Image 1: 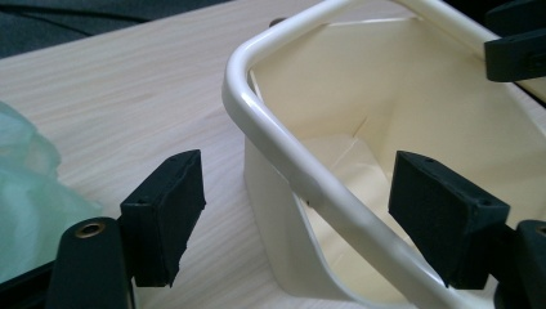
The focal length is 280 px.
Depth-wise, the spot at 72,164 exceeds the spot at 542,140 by 7.8 centimetres.
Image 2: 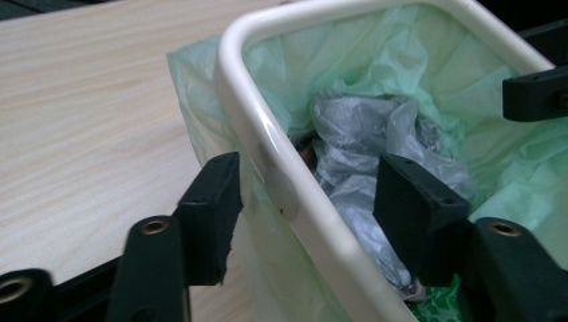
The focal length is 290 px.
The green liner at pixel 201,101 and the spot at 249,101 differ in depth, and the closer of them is the spot at 249,101.
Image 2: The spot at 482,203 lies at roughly 15.9 centimetres from the camera.
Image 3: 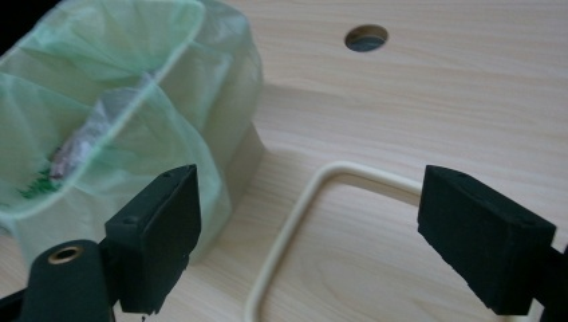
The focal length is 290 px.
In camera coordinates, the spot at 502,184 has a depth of 21.9 centimetres.
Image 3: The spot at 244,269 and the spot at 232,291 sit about 1.9 centimetres from each other.
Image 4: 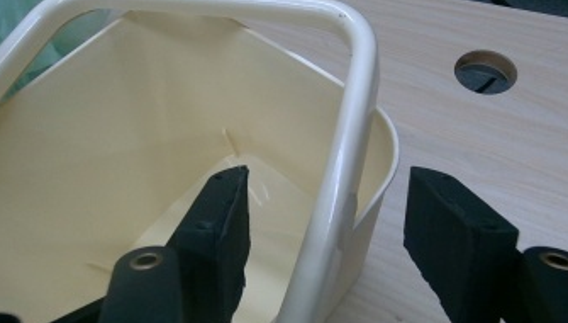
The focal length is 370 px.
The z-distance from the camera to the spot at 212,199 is 8.6 centimetres.
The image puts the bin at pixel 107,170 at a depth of 23.7 centimetres.
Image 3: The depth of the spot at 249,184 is 27.6 centimetres.
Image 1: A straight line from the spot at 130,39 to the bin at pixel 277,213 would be 30.4 centimetres long.
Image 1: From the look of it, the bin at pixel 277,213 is 18.0 centimetres from the camera.
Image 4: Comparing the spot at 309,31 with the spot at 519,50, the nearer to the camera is the spot at 519,50.
